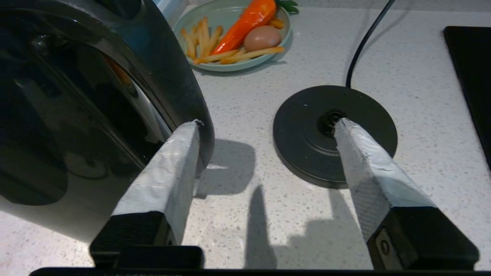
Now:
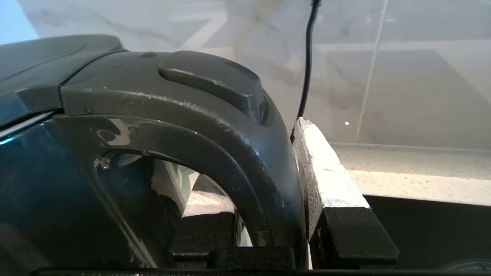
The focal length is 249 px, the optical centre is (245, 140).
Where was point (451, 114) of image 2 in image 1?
out of view
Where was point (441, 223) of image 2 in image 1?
out of view
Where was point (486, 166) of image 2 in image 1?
out of view
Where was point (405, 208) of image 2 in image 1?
out of view
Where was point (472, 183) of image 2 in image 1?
out of view
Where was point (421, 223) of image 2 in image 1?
out of view
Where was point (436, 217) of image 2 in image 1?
out of view
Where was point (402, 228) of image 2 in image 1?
out of view
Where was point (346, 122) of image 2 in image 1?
out of view
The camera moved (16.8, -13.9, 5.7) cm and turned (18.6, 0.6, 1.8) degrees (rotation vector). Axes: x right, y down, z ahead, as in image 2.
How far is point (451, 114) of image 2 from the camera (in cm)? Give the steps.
Same point in image 1: out of view, so can't triangulate
Depth ≈ 34.5 cm
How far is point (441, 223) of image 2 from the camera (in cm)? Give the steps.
Same point in image 1: out of view, so can't triangulate
Depth ≈ 31.8 cm
